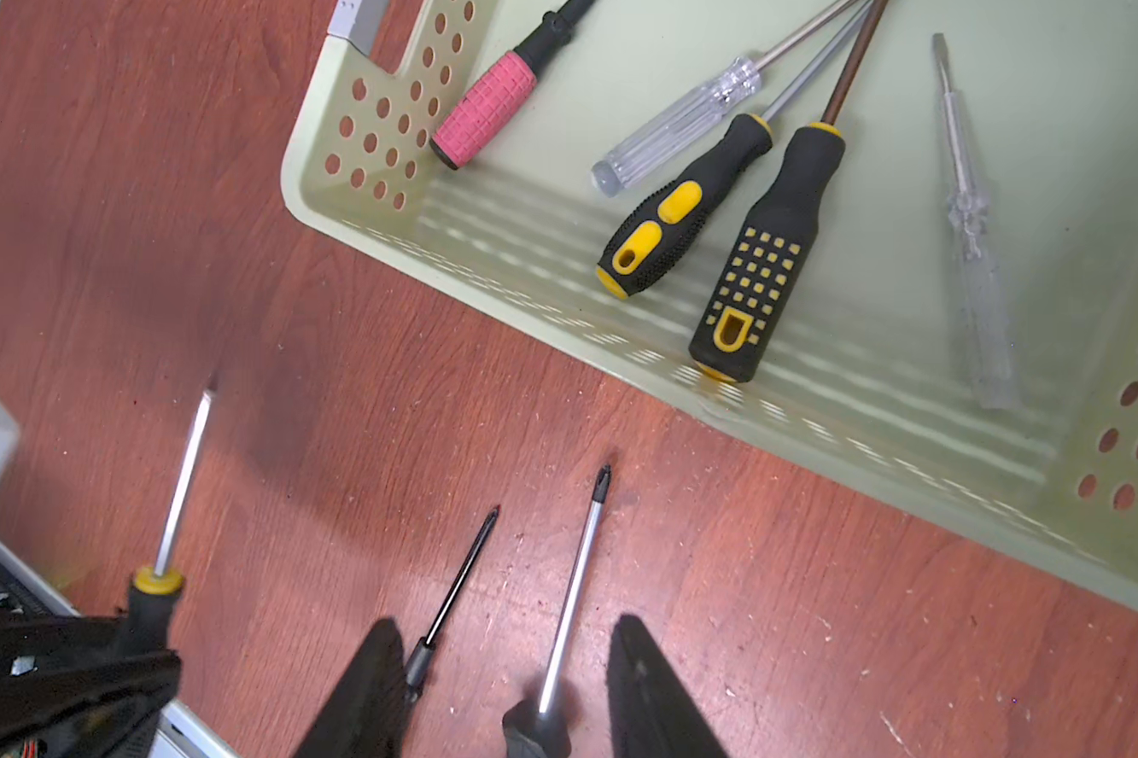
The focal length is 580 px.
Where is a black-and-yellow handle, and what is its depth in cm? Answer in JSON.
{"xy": [655, 236], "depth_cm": 22.7}
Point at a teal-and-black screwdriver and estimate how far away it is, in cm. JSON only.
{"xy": [535, 727], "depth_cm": 23.3}
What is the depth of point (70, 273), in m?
0.37
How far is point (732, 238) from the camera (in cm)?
23.8
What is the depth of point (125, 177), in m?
0.36
